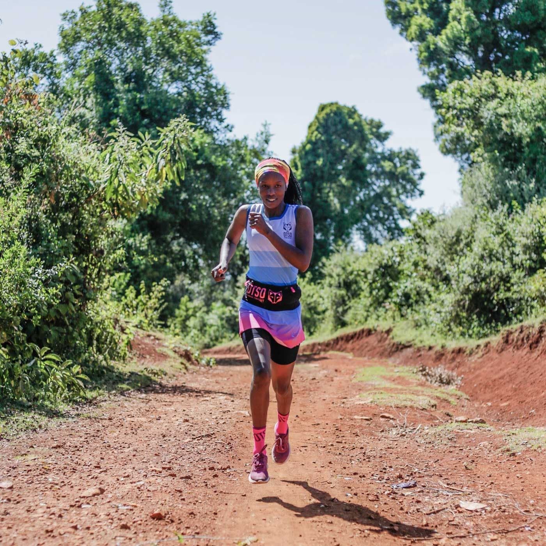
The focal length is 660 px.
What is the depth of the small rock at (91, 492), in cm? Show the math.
Opposite edges: (80, 495), (104, 489)
True size ≈ 15.1 cm
Apparent size = sqrt((104 - 80)^2 + (495 - 489)^2) = 25 px
Depth = focal length * true size / apparent size = 660 * 15.1 / 25 = 398.6 cm
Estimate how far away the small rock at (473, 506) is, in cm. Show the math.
Opposite edges: (459, 503), (486, 507)
True size ≈ 17.7 cm
Apparent size = sqrt((486 - 459)^2 + (507 - 503)^2) = 27 px
Depth = focal length * true size / apparent size = 660 * 17.7 / 27 = 432.7 cm
